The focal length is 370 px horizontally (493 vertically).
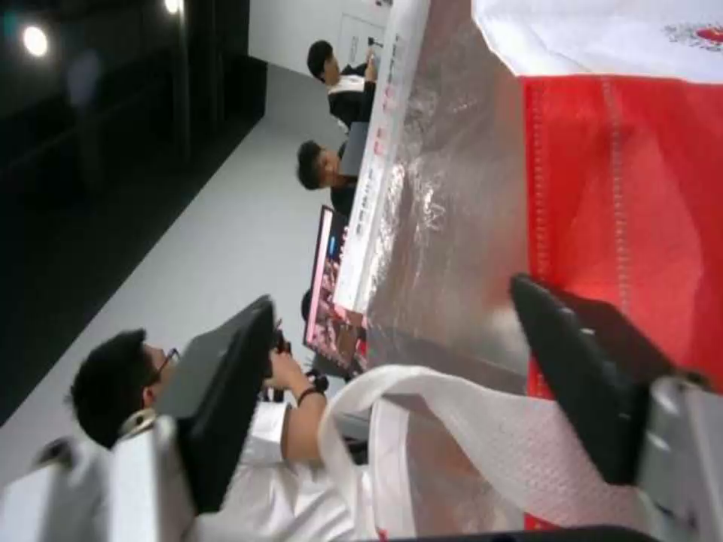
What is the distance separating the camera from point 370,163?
1.212 feet

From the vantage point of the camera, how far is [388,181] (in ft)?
1.21

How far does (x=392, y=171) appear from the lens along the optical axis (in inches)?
14.47

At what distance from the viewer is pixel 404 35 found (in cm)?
31.9

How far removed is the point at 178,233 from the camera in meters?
4.15
